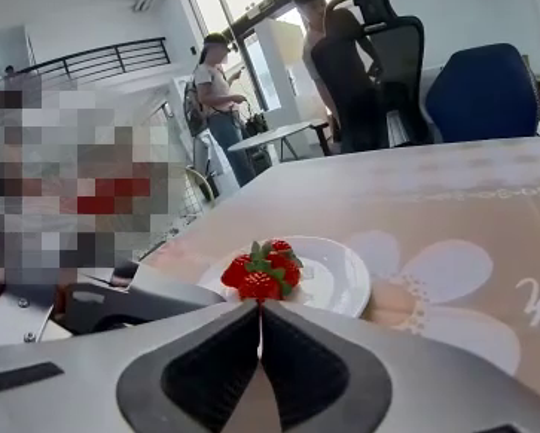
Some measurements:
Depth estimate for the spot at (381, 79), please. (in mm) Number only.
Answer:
766
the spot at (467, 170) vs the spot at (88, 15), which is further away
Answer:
spot at (88, 15)
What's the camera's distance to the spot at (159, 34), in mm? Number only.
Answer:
4088
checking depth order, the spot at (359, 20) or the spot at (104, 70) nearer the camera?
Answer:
spot at (359, 20)
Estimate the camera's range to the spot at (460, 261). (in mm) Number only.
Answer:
151
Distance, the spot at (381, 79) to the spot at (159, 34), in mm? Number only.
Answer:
5999
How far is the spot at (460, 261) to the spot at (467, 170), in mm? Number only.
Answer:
170
